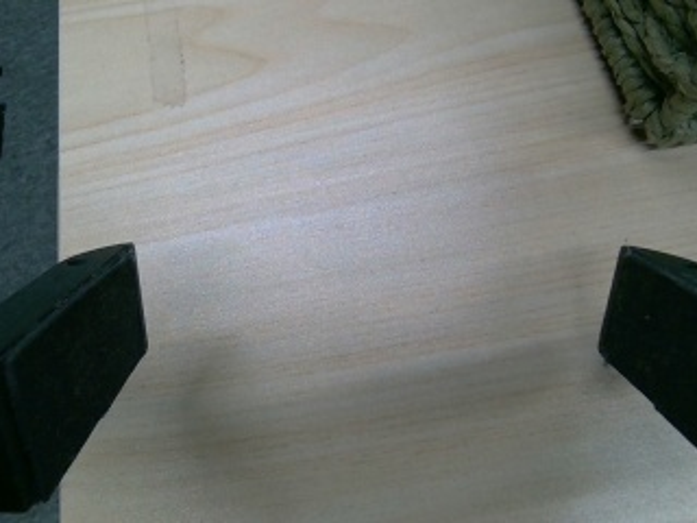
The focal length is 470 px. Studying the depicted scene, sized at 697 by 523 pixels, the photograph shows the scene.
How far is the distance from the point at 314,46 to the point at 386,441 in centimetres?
10.7

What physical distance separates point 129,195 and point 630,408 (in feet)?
0.428

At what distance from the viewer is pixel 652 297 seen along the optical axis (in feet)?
0.256

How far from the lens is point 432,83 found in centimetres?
13.0

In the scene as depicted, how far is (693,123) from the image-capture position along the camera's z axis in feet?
0.375

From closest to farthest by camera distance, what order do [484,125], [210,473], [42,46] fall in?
[210,473], [484,125], [42,46]

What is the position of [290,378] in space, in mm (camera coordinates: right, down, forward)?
(-13, 27, 107)

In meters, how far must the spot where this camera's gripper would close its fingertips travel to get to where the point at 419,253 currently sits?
0.011

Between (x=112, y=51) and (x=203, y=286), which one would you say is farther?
(x=112, y=51)

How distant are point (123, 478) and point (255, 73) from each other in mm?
108

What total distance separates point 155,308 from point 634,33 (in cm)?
13.5

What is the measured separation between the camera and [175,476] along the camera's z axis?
10.2 cm

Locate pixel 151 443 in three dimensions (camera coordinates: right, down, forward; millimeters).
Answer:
(-44, 41, 104)

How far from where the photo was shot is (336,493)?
10.0 cm

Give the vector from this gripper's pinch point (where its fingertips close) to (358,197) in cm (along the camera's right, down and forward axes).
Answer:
(-0.5, -1.8, 0.9)

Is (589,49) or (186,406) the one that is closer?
(186,406)

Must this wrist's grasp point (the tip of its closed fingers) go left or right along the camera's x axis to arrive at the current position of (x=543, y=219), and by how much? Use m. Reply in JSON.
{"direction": "right", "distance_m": 0.040}

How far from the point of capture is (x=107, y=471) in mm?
103

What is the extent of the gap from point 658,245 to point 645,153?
2.5cm

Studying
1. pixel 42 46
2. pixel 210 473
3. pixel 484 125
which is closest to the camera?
pixel 210 473

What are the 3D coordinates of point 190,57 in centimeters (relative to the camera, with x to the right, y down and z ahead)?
(-4.6, -5.9, 13.6)

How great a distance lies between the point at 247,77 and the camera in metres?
0.133

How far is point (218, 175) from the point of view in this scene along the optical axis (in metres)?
0.124

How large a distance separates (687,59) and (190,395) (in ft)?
0.434

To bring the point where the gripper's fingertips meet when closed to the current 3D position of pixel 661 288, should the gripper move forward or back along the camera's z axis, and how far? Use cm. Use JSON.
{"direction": "back", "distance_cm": 3.6}

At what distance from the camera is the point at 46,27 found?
947 millimetres

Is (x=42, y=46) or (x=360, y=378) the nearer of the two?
(x=360, y=378)
